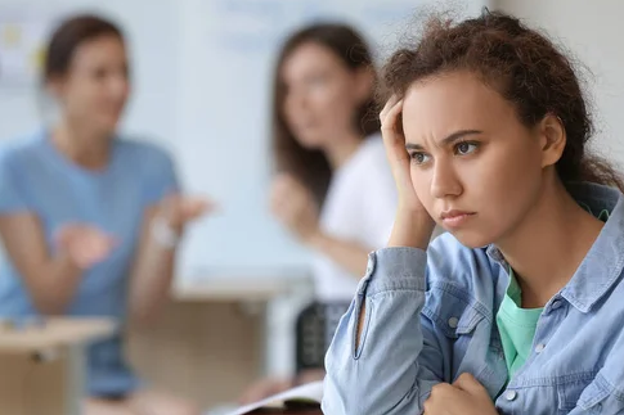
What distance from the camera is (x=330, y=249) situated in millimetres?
5472

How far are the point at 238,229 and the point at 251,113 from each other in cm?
48

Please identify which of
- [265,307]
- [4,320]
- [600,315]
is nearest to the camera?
[600,315]

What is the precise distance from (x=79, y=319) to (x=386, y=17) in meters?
2.19

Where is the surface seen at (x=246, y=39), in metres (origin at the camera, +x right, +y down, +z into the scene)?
(-0.27, -0.70, 8.19)

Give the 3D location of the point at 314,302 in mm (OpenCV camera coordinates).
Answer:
(6, 227, 4723)

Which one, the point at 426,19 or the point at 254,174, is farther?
the point at 254,174

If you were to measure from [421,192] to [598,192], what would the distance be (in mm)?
281

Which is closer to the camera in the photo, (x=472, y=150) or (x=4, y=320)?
(x=472, y=150)

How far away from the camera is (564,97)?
8.55 feet

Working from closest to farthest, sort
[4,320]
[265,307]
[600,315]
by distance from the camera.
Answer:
[600,315] < [4,320] < [265,307]

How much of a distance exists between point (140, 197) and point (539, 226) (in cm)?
443

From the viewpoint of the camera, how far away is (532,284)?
2.66 m

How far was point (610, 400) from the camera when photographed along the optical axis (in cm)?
237

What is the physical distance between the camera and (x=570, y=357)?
8.09ft

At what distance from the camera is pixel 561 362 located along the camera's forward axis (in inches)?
97.4

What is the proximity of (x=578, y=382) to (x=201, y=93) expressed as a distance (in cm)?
585

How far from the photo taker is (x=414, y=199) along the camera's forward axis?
2.70 m

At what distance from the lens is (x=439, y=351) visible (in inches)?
109

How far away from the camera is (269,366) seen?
8172 millimetres

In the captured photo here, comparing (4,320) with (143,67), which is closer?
(4,320)

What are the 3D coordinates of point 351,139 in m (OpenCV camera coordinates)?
(0.13, -0.22, 6.27)

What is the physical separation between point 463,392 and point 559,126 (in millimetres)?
368
